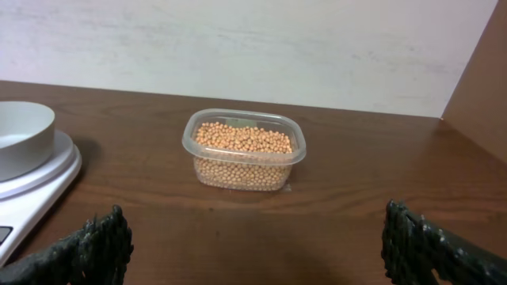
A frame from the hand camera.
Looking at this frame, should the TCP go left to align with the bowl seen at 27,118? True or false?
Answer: true
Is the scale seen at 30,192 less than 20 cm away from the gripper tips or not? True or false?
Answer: false
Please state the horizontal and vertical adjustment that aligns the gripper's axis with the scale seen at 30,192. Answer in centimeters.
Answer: left: 24.3 cm; down: 9.6 cm
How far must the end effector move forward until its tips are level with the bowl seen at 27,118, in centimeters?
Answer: 22.7 cm
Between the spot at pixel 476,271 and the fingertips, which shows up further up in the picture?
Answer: the fingertips
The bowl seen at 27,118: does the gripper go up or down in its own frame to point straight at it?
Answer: down
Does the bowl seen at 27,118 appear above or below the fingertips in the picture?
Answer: above
